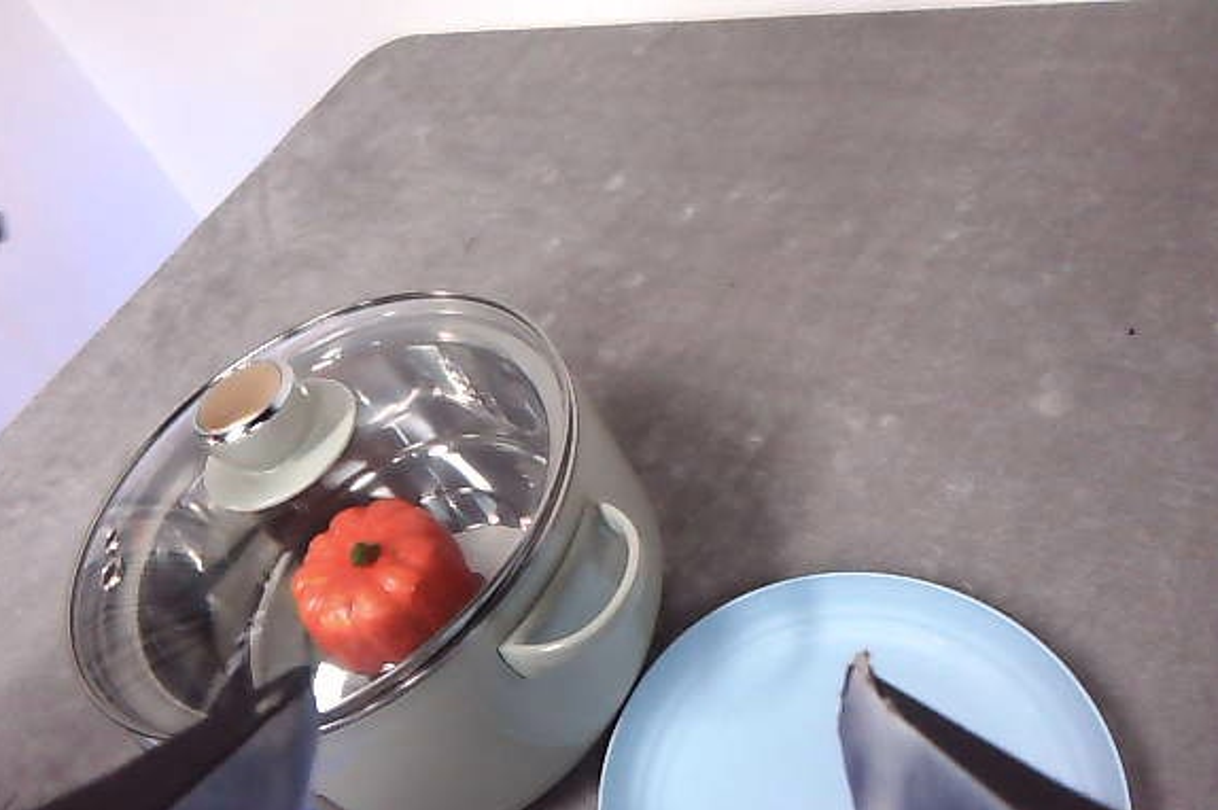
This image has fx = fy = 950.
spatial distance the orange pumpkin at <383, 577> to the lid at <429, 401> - 4.9 inches
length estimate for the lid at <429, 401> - 9.3 inches
